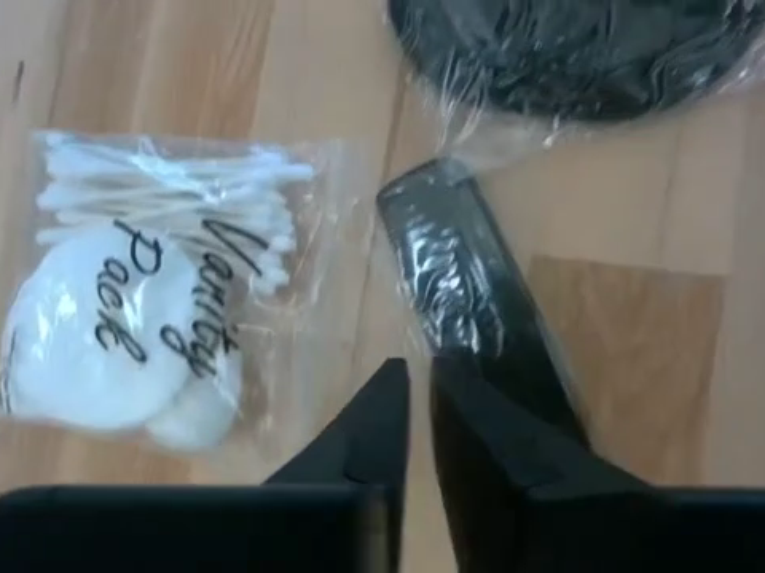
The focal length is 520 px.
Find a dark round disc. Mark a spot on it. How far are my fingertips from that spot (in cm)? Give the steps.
Where the fingertips would meet: pixel (425, 381), depth ≈ 11.0 cm
Dark round disc: pixel (588, 61), depth ≈ 13.0 cm
Ahead = object depth - fingertip depth = 13.0 - 11.0 = 2.0 cm
Right of the fingertips ≈ 4.3 cm
Down from the fingertips ≈ -7.7 cm
Total distance = √(ahead² + right² + down²) = √(2.0² + 4.3² + (-7.7)²) = 9.0 cm
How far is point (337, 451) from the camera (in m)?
0.065
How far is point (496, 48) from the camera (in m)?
0.136
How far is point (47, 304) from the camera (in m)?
0.142
